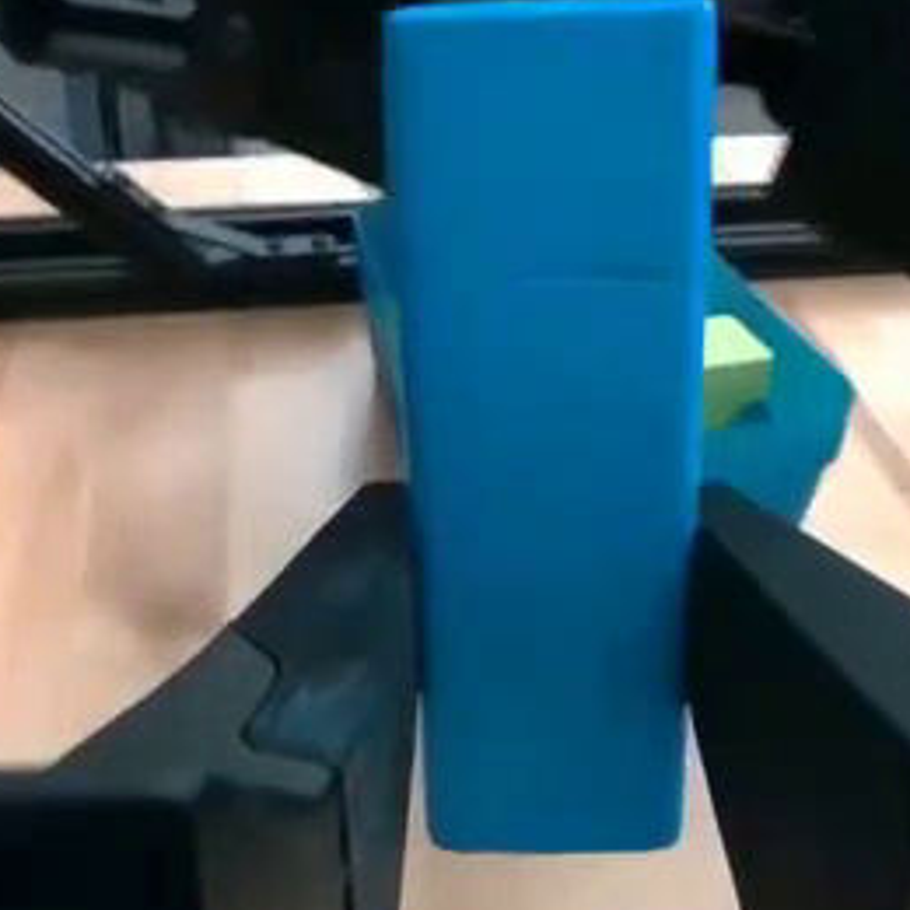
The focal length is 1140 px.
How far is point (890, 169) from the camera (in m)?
0.155
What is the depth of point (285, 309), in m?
0.516
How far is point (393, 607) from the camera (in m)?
0.080
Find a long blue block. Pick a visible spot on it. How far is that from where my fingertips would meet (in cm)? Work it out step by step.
Where the fingertips would meet: at (529, 546), depth ≈ 10.9 cm
Long blue block: at (547, 397), depth ≈ 9.3 cm
Forward = object depth - fingertip depth = 9.3 - 10.9 = -1.6 cm
Right of the fingertips ≈ 0.0 cm
Down from the fingertips ≈ -1.5 cm
Straight-line distance = √(forward² + right² + down²) = √((-1.6)² + 0.0² + (-1.5)²) = 2.2 cm
